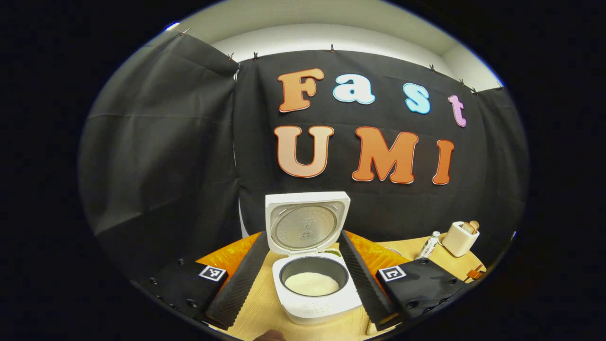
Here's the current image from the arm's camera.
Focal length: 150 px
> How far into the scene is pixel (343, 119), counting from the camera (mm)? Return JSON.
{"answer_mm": 698}
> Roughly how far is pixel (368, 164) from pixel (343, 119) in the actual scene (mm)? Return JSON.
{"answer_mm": 281}
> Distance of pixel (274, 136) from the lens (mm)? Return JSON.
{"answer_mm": 820}
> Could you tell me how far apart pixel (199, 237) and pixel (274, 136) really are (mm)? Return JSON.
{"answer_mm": 746}
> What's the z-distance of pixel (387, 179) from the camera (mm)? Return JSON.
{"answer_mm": 682}
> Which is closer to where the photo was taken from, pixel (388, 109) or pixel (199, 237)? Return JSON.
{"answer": "pixel (199, 237)"}
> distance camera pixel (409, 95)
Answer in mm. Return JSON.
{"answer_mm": 581}
